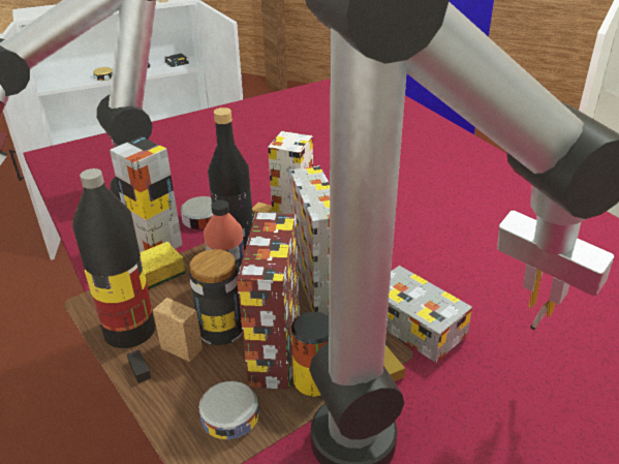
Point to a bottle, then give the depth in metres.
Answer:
[230,174], 1.155 metres

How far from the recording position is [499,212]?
1391 mm

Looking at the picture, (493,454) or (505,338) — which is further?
(505,338)

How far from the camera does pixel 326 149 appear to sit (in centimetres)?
163.8

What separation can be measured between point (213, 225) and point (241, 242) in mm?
60

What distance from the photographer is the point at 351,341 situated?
0.754 meters

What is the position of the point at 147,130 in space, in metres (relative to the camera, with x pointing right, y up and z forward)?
(-0.343, 0.214, 1.360)

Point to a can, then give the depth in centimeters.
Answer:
(196, 212), 134.7 centimeters

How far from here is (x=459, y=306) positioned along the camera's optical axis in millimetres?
1049

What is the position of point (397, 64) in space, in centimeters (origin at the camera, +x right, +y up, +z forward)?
(7.7, 14.7, 56.5)

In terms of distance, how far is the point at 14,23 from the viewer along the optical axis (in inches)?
101.61

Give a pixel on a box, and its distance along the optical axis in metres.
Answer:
(178, 329), 1.013 metres

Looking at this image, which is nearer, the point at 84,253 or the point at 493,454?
the point at 493,454

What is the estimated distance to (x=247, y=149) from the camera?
1.644 metres

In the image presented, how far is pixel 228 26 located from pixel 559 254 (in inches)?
82.51

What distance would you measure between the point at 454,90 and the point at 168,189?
0.754m

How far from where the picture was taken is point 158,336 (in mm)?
1056

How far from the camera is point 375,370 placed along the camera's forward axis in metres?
0.791

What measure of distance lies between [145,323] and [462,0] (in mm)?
1991

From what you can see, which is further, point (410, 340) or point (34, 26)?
point (34, 26)
